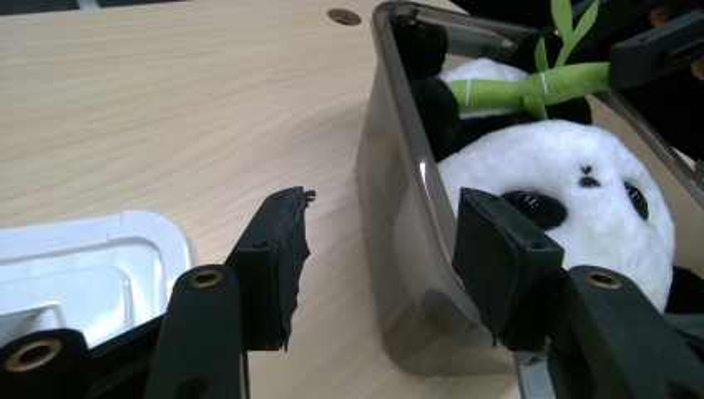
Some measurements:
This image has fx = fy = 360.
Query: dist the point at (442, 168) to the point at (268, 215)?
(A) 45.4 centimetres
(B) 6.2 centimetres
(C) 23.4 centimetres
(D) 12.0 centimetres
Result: D
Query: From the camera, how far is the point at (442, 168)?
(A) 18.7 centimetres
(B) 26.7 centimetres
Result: A
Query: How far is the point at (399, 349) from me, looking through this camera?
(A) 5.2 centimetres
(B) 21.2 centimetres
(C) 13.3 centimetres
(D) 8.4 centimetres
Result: B
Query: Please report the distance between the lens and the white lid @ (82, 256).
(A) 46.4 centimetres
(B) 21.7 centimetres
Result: B
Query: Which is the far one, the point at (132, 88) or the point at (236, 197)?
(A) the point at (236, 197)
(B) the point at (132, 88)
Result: B
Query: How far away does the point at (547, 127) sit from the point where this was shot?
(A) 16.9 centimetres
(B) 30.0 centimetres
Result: A
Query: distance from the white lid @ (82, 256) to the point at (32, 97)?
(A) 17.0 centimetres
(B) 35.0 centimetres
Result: A
